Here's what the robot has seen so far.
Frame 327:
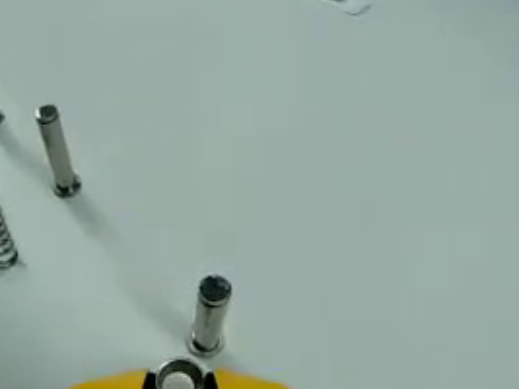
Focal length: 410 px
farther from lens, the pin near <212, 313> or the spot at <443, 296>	spot at <443, 296>
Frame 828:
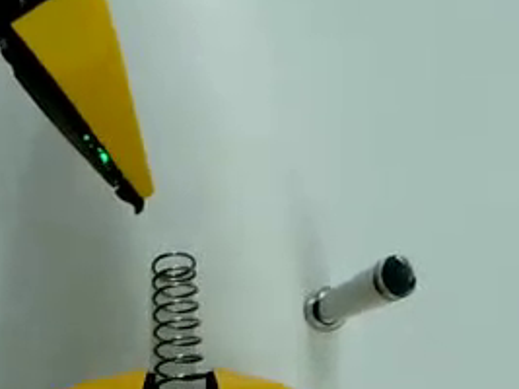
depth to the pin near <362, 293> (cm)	10.8
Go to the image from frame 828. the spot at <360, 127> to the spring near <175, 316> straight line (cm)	11.8
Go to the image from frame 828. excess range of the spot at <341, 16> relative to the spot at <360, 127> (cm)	3.2
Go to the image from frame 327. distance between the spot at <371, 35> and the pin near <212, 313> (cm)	35.8
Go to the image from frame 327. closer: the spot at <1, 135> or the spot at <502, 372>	spot at <502, 372>
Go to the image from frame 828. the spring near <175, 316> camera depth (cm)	14.2
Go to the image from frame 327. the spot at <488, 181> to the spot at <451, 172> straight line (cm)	3.7
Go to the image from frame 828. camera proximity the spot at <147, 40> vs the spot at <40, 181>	spot at <40, 181>
